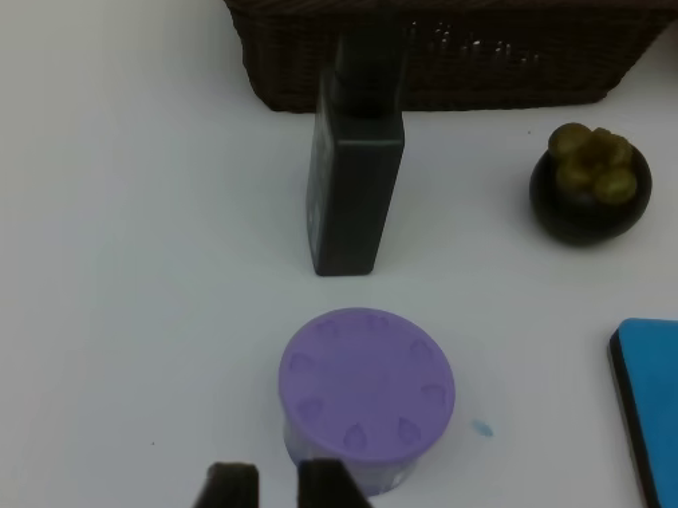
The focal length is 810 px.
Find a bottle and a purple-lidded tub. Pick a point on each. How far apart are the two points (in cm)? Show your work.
Bottle: pixel (358, 148), depth ≈ 38.1 cm
Purple-lidded tub: pixel (366, 385), depth ≈ 36.8 cm
Difference in the image plane ≈ 11.0 cm
Depth difference = 38.1 - 36.8 = 1.3 cm
Total distance = √(difference in the image plane² + depth difference²) = √(11.0² + 1.3²) = 11.1 cm
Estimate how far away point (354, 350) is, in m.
0.378
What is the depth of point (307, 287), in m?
0.468
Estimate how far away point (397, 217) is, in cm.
49.7
